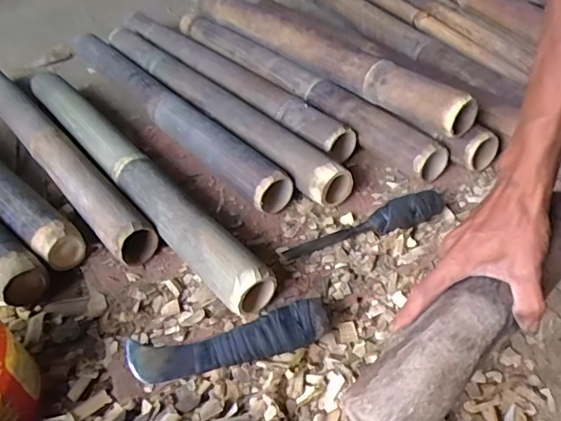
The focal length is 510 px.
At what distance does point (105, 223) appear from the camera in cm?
59.8

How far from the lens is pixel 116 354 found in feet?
1.70

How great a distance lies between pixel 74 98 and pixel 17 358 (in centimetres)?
50.8

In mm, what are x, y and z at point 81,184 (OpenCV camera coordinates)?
(-253, -33, 646)

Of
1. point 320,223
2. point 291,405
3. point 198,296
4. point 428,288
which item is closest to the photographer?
point 428,288

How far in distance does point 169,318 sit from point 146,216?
0.13 meters

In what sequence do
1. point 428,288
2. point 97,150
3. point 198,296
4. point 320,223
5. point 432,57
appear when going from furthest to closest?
point 432,57 > point 97,150 > point 320,223 > point 198,296 > point 428,288

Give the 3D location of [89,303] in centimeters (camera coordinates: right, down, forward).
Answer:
(-21.7, 10.6, 57.6)

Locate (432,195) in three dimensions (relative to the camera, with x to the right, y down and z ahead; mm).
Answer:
(181, -18, 609)

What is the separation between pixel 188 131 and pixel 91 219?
7.22 inches

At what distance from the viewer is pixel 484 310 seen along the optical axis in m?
0.39

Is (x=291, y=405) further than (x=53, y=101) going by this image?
No

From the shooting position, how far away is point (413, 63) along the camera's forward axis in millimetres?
812

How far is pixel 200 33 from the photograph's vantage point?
96.4 cm

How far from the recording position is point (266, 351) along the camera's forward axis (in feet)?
1.62

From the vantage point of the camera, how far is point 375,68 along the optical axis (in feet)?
2.19

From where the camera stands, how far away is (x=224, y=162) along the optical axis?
2.129 feet

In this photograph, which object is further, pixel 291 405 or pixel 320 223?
pixel 320 223

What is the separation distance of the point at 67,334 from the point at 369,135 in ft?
1.45

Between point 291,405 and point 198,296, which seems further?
point 198,296

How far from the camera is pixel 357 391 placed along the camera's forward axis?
1.290 ft

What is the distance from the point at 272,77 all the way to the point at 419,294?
0.50m

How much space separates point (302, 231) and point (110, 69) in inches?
20.60
